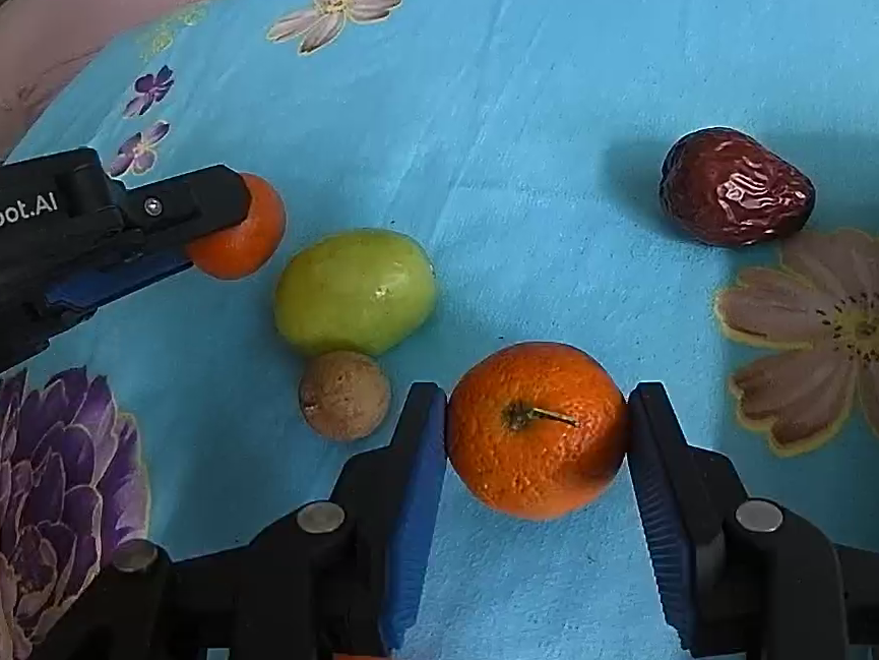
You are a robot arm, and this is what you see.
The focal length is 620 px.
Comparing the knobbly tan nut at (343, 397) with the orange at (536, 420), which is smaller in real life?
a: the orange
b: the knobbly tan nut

b

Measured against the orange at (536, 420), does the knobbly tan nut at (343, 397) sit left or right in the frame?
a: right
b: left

b

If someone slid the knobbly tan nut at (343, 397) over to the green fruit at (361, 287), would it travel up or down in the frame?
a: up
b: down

a

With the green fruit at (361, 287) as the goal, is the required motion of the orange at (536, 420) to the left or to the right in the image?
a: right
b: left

b

